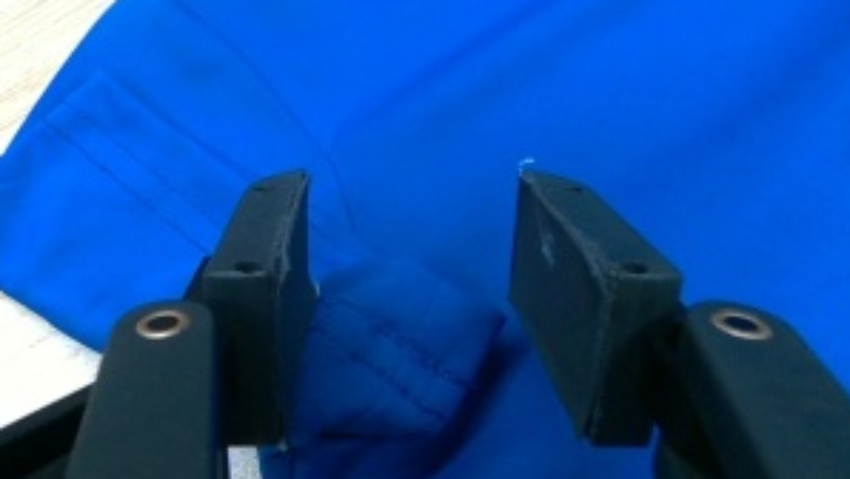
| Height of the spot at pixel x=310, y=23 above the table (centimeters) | 0.0 |
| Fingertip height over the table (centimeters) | 1.6 |
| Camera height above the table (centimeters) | 11.8 |
